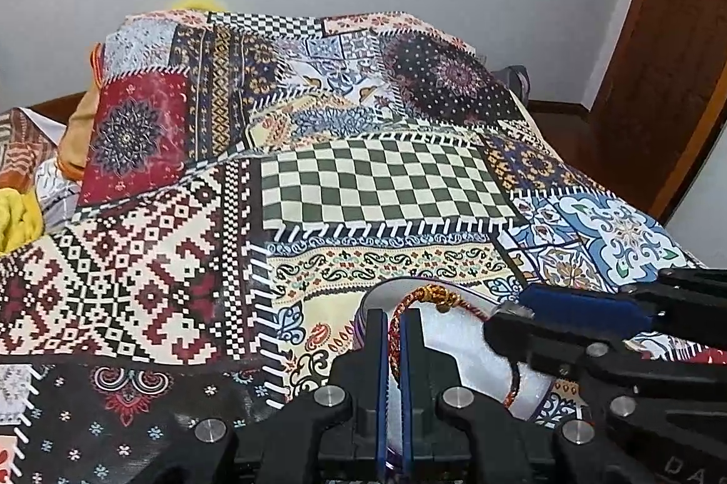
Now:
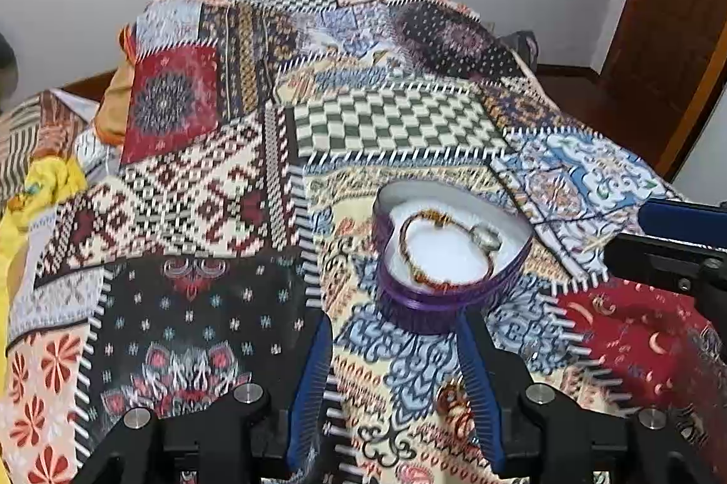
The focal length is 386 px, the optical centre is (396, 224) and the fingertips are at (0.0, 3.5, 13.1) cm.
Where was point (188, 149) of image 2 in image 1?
[131, 214]
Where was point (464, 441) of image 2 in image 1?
out of view
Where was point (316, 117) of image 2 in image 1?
[287, 176]
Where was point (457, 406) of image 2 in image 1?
out of view
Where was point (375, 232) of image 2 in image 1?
[356, 344]
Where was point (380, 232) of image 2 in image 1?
[364, 342]
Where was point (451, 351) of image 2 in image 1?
out of view
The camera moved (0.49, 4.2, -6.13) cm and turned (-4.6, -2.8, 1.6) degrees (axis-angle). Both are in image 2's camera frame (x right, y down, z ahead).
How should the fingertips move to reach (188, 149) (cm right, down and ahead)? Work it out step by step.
Same point in image 1: (131, 214)
Lens distortion: too large to triangulate
Depth by eye ≈ 28.9 cm
Right of the camera ≈ -17.6 cm
Down from the camera ≈ -6.3 cm
Offset = (right, down, depth) − fingertips = (-17.6, -6.3, 28.9) − (0.0, 3.5, 13.1) = (-17.6, -9.8, 15.8) cm
Is that point where the fingertips would close? no
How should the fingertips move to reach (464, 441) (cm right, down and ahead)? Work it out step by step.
Same point in image 1: out of view, so can't triangulate
Depth by eye ≈ 16.0 cm
Right of the camera ≈ 3.2 cm
Down from the camera ≈ 10.3 cm
Offset = (right, down, depth) − fingertips = (3.2, 10.3, 16.0) − (0.0, 3.5, 13.1) = (3.2, 6.8, 2.9) cm
Is that point where the fingertips would close? no
